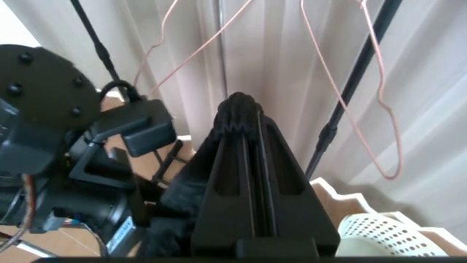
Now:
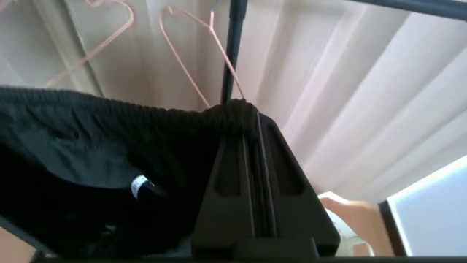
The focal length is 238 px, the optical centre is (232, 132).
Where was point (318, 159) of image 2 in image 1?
[440, 181]
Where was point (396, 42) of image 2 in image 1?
out of view
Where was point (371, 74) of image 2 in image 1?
out of view
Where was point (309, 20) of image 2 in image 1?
out of view
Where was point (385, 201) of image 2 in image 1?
out of view
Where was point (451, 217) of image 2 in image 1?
out of view
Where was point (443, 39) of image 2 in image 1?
out of view
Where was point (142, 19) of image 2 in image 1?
out of view
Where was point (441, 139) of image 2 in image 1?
out of view
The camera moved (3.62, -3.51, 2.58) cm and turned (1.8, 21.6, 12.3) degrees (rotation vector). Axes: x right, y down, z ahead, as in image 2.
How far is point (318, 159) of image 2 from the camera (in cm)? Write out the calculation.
In image 1: (440, 181)
Lens distortion: small
Corrected for the turn = (440, 181) rotated by (-1.8, -21.6, -12.3) degrees = (322, 150)
Shift in y = 150 - 159 = -9 px, too small to triangulate
Estimated depth ≈ 100.3 cm
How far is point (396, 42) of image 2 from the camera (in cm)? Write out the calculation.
In image 1: out of view, so can't triangulate
Estimated depth ≈ 54.4 cm
